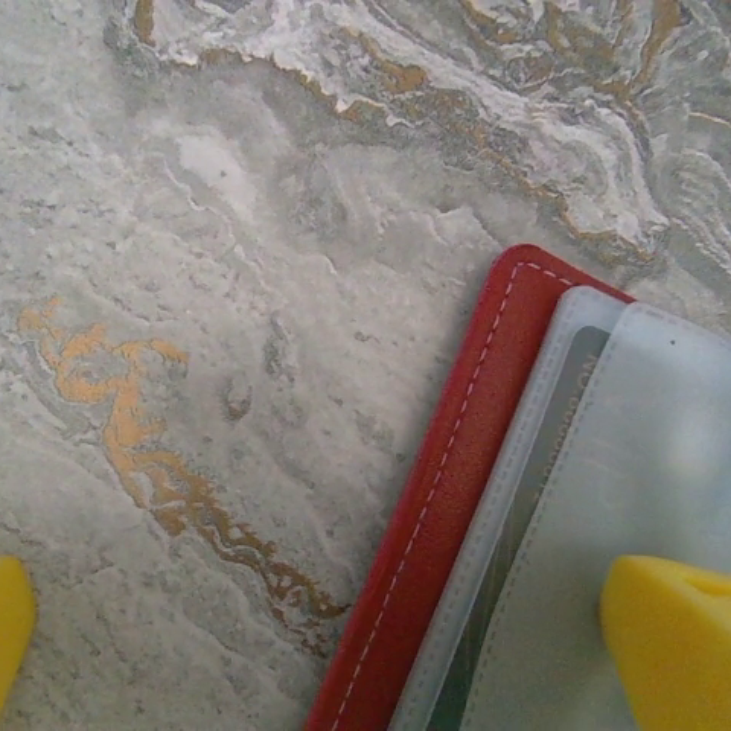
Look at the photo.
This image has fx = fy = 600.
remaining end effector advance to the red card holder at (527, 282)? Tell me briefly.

Approx. 2.8 cm.

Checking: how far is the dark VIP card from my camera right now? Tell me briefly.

9.6 cm.

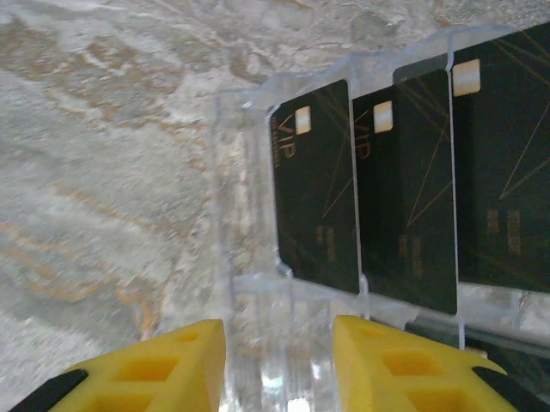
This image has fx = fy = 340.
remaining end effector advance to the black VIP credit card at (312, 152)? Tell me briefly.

Approx. 7.2 cm.

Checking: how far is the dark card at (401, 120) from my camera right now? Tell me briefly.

12.6 cm.

